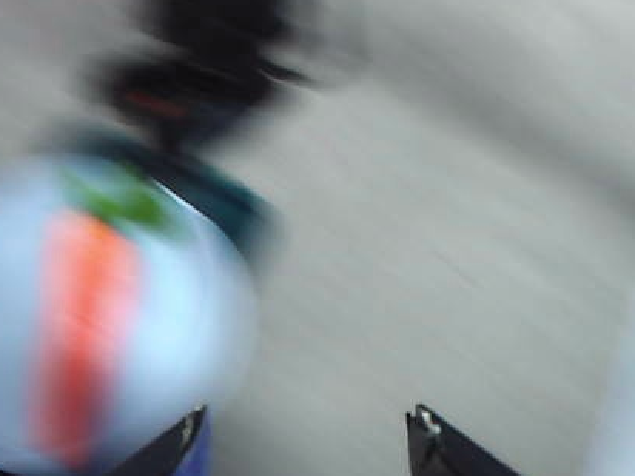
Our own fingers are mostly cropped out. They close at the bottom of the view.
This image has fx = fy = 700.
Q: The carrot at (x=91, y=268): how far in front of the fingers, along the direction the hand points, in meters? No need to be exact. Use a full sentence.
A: The carrot lies ahead of the gripper tips, along the gripper axis, by 0.34 metres.
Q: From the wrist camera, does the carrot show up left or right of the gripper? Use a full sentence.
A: The lateral correction needed for the carrot is to the left.
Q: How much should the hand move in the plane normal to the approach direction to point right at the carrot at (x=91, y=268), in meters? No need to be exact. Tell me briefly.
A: The gripper should go 0.15 metres left and 0.08 metres down.
